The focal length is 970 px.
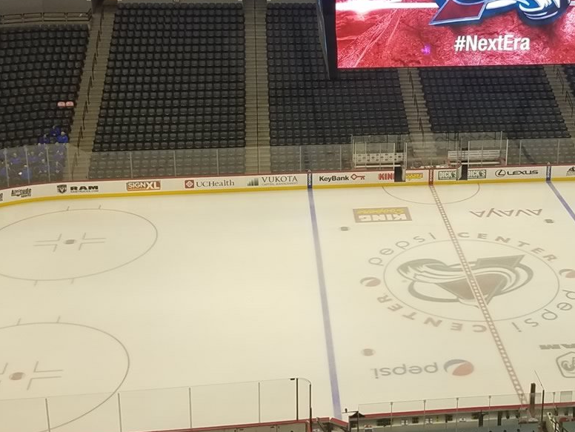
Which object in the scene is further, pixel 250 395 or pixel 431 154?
pixel 431 154

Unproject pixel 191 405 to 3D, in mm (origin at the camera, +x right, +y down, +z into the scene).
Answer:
(-1560, 3151, 17202)

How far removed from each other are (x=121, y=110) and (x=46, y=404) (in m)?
14.2

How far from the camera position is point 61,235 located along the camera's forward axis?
82.7 feet

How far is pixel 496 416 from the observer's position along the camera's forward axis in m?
16.9

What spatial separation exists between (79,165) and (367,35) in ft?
32.1

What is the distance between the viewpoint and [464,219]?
83.3 feet

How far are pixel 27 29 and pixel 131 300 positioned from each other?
1412cm

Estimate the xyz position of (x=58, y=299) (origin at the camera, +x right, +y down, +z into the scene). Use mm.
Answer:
(-4815, 1719, 21897)

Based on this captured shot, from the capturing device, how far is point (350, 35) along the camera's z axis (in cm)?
2198

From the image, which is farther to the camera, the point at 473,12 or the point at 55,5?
the point at 55,5

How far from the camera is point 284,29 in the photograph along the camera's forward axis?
33.1m

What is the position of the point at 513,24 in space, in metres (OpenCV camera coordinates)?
(5.30, -4.49, 22.05)

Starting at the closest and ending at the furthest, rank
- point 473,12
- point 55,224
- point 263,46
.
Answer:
point 473,12, point 55,224, point 263,46

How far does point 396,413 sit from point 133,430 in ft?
14.4

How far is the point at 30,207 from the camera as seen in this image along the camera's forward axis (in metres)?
27.2

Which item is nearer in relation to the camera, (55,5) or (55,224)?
(55,224)

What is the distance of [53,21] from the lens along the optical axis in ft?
108

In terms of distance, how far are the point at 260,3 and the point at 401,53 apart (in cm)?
1313

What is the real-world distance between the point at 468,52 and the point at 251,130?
8990mm

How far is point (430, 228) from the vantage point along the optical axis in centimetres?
2491

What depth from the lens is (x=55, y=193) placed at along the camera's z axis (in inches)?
1087

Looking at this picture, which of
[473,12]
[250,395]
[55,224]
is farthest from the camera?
[55,224]
